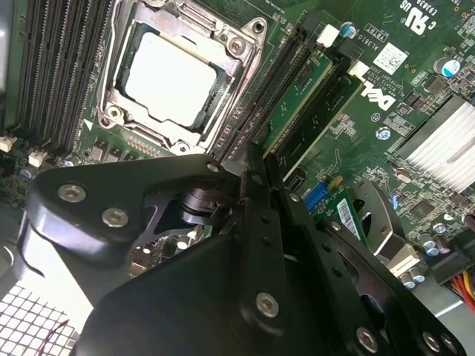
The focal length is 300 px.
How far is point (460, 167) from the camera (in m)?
0.166
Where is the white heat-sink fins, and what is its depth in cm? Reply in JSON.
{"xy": [445, 145], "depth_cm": 15.9}
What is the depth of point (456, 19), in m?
0.138
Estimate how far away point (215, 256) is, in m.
0.081
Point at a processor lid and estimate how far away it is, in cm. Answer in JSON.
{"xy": [171, 78], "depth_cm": 16.0}
